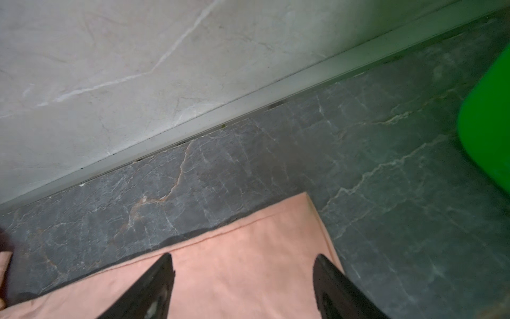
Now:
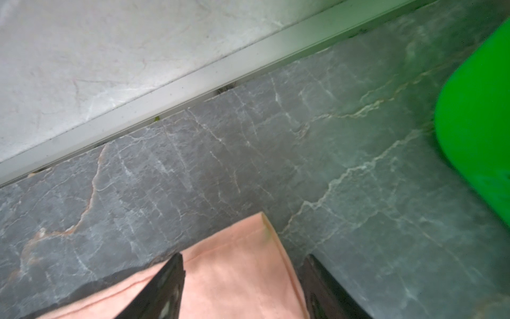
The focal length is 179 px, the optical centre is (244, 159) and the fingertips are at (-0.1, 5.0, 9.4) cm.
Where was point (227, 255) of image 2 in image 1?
[276, 224]
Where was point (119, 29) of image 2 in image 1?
[215, 65]
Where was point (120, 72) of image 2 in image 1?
[207, 92]
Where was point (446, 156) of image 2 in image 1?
[471, 157]
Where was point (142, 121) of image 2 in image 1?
[213, 127]
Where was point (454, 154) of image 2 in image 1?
[474, 153]
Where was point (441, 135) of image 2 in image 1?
[463, 138]
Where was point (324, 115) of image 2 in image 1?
[360, 122]
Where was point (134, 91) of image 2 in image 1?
[210, 106]
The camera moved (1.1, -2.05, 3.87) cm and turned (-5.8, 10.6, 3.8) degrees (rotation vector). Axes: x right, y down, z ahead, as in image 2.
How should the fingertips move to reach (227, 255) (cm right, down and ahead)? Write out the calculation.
In image 1: (276, 224)
Lens distortion: small
Corrected for the turn = (276, 224) rotated by (5.8, -10.6, -3.8) degrees = (246, 202)
Shift in y = 202 - 255 = -53 px
Pixels from centre = 202 - 159 = 43 px
Depth = (focal length · move down - pixels from centre · move ahead) / shift = (179 · (-2.05) - 43 · 3.87) / (-53) = (-366.95 - 166.41) / (-53) = -533.36 / (-53) = 10.1 cm
Right of the camera ≈ -1.0 cm
Down from the camera ≈ 5.1 cm
Offset = (right, down, depth) - fingertips = (-1.0, 5.1, 10.1) - (-0.1, 5.0, 9.4) = (-0.9, 0.1, 0.7) cm
Between the fingers? maybe
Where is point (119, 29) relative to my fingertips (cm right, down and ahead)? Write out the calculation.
In image 1: (215, 65)
Lens distortion: small
Corrected for the turn = (215, 65) rotated by (5.8, -10.6, -3.8) degrees = (169, 38)
Shift in x = 169 - 119 = 50 px
Pixels from centre = 169 - 244 = -75 px
Depth = (focal length · move right - pixels from centre · move ahead) / shift = (179 · 1.1 - (-75) · 3.87) / 50 = (196.9 - (-290.25)) / 50 = 487.15 / 50 = 9.7 cm
Right of the camera ≈ -6.8 cm
Down from the camera ≈ -6.7 cm
Offset = (right, down, depth) - fingertips = (-6.8, -6.7, 9.7) - (-0.1, 5.0, 9.4) = (-6.7, -11.7, 0.3) cm
Between the fingers? no
